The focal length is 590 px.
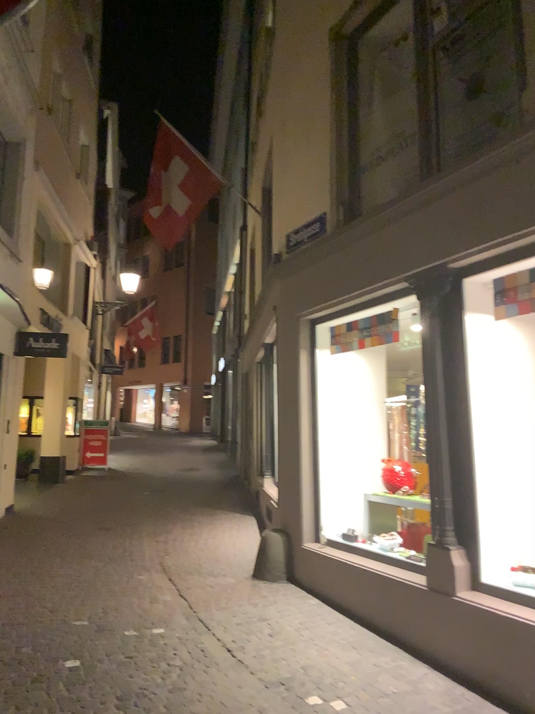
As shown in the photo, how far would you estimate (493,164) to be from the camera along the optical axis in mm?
3781

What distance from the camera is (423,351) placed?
4.50 m

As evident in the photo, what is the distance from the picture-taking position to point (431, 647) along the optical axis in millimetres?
4043

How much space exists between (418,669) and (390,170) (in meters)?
3.75

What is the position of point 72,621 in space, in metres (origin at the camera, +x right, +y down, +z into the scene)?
(-1.46, 2.05, 4.45)

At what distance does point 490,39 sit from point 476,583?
3697 mm

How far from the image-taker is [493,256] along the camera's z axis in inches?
154

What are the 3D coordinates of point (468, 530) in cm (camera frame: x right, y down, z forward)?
(141, 126, 415)

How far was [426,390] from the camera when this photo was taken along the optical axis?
174 inches

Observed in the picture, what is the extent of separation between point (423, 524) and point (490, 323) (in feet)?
5.79

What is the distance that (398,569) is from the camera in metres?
4.56

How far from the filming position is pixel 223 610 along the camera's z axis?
15.9 feet

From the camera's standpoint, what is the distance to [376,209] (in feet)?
16.1

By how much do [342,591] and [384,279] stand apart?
8.56ft

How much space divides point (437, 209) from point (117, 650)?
379cm

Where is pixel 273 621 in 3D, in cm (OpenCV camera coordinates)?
(5, 213, 464)

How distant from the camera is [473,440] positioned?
169 inches
